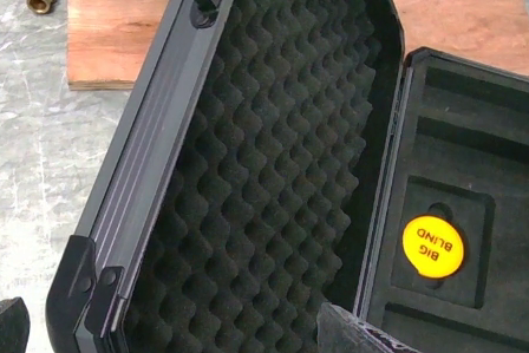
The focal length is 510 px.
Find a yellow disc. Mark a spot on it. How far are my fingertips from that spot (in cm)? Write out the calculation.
Where the fingertips would meet: at (170, 313), depth ≈ 14.9 cm
Yellow disc: at (430, 237), depth ≈ 38.4 cm
Ahead = object depth - fingertip depth = 38.4 - 14.9 = 23.5 cm
Right of the fingertips ≈ 18.7 cm
Down from the fingertips ≈ -2.9 cm
Distance = sqrt(ahead^2 + right^2 + down^2) = sqrt(23.5^2 + 18.7^2 + (-2.9)^2) = 30.2 cm
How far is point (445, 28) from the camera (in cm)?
47.6
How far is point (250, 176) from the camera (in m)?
0.281
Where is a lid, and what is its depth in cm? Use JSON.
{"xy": [211, 253], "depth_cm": 25.3}
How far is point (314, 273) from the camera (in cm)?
33.8
